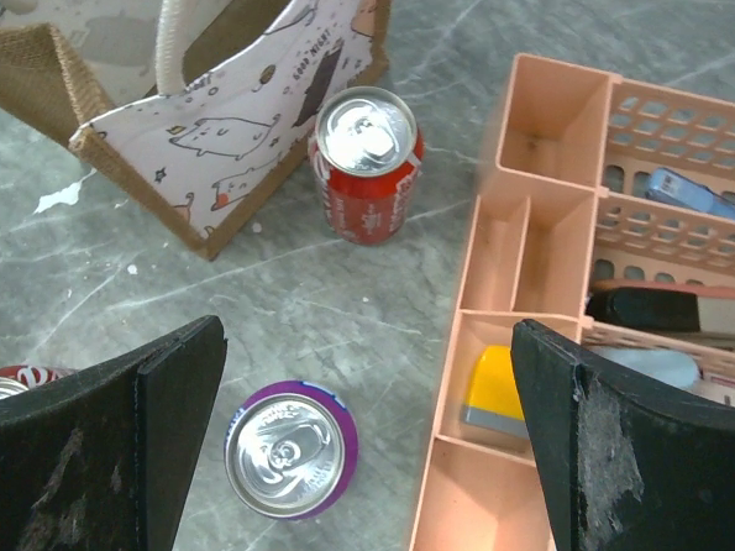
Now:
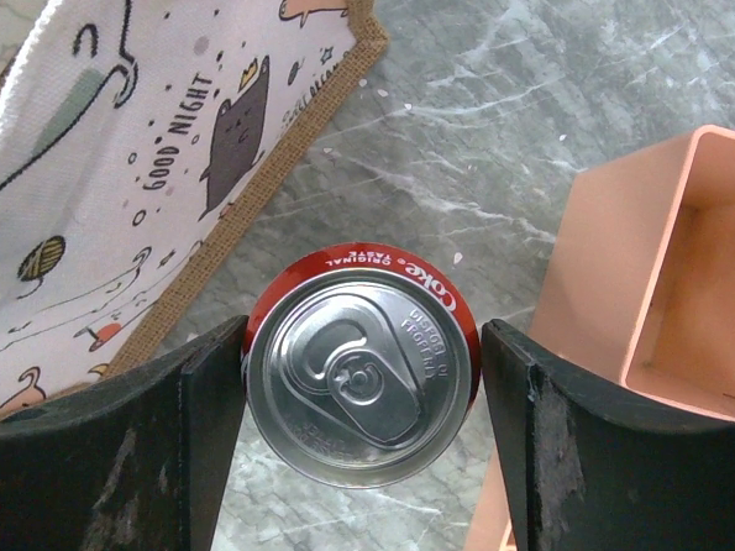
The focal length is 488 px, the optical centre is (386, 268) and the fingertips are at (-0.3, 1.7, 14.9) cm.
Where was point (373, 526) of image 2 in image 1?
[376, 344]
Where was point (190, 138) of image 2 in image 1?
[313, 60]
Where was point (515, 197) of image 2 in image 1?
[450, 139]
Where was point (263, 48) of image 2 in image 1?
[344, 35]
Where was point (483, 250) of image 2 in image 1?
[433, 168]
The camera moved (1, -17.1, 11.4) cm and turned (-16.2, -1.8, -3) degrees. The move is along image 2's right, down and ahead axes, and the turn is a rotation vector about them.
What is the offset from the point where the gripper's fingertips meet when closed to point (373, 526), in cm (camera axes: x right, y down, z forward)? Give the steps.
In image 1: (376, 344)
Lens distortion: small
Without the rotation = (376, 344) rotated by (16.2, 1.8, 3) degrees = (391, 205)
Shift in y = 205 − 526 = -321 px
Pixels from centre = 205 − 268 = -63 px
Depth = (focal length × move down − pixels from centre × move ahead) ÷ shift = (488 × (-17.1) − (-63) × 11.4) ÷ (-321) = (-8344.8 − (-718.2)) ÷ (-321) = -7626.6 ÷ (-321) = 23.8 cm
Right of the camera ≈ -0.6 cm
Down from the camera ≈ 12.8 cm
Offset = (right, down, depth) − fingertips = (-0.6, 12.8, 23.8) − (-0.3, 1.7, 14.9) = (-0.3, 11.1, 8.9) cm
Is that point where the fingertips would close? no
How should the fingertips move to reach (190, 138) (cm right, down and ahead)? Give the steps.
In image 1: (313, 60)
Lens distortion: small
Without the rotation = (313, 60) rotated by (16.2, 1.8, 3) degrees = (333, -134)
Shift in y = -134 − 138 = -272 px
Pixels from centre = -134 − 268 = -402 px
Depth = (focal length × move down − pixels from centre × move ahead) ÷ shift = (488 × (-17.1) − (-402) × 11.4) ÷ (-272) = (-8344.8 − (-4582.8)) ÷ (-272) = -3762 ÷ (-272) = 13.8 cm
Right of the camera = (x − centre x) × depth ÷ focal length = (190 − 386) × 13.8 ÷ 488 = -5.5 cm
Down from the camera = (y − centre y) × depth ÷ focal length = (138 − 268) × 13.8 ÷ 488 = -3.7 cm
Offset = (right, down, depth) − fingertips = (-5.5, -3.7, 13.8) − (-0.3, 1.7, 14.9) = (-5.2, -5.4, -1.1) cm
Is that point where the fingertips would close? no
